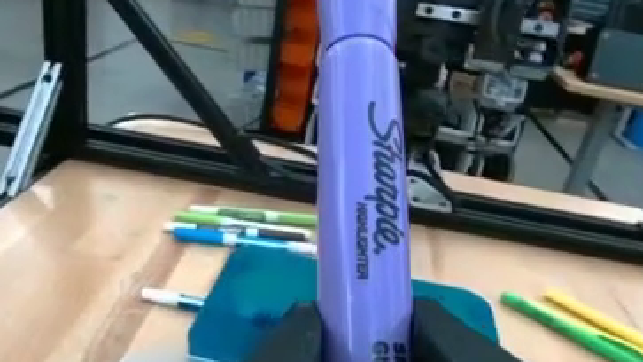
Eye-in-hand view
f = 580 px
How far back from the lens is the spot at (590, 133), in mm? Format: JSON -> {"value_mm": 2482}
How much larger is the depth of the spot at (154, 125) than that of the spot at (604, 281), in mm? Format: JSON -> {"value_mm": 164}
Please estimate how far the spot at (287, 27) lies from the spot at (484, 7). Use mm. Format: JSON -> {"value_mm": 2273}
